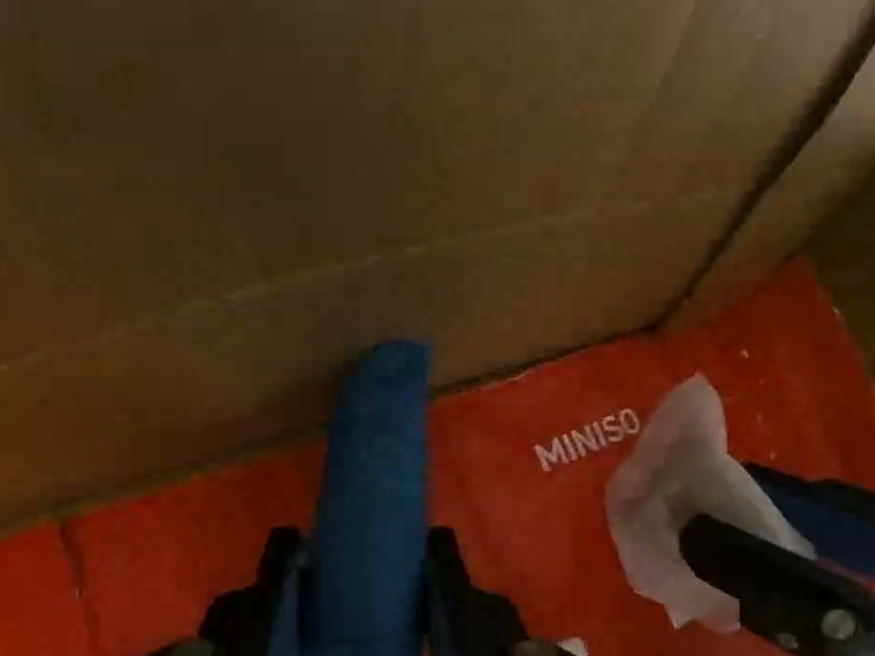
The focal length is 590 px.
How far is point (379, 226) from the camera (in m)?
0.07
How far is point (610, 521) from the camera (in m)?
0.14
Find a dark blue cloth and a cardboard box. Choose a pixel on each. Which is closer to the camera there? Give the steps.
Dark blue cloth: pixel (361, 589), depth ≈ 10.3 cm
Cardboard box: pixel (27, 184), depth ≈ 4.7 cm
Compare the depths: 4.7 < 10.3
Closer to the camera: cardboard box
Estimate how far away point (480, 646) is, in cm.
8.1
